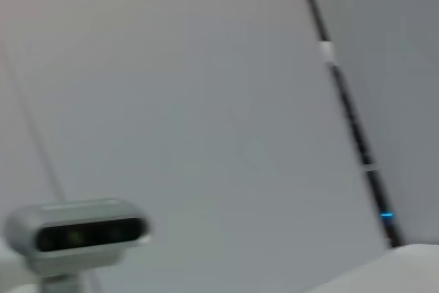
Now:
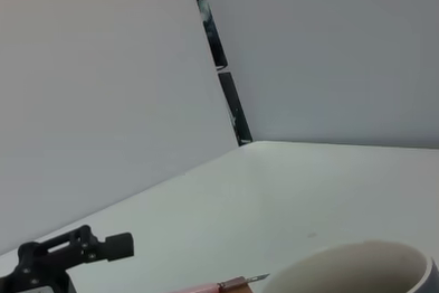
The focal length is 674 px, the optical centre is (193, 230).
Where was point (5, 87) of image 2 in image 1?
[160, 198]
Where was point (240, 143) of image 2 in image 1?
[392, 246]
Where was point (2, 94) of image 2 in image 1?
[158, 205]
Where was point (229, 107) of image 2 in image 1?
[378, 208]
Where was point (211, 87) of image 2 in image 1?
[361, 190]
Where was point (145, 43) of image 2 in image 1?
[294, 150]
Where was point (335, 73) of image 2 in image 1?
out of view
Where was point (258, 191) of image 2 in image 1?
out of view
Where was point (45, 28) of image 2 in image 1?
[198, 142]
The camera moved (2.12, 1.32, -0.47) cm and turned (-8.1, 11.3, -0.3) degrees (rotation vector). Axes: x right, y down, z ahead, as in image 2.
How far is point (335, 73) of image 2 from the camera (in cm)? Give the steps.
In image 1: out of view, so can't triangulate
Estimated depth ≈ 80.5 cm
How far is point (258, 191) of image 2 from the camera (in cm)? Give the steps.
In image 1: out of view, so can't triangulate
Estimated depth ≈ 77.6 cm
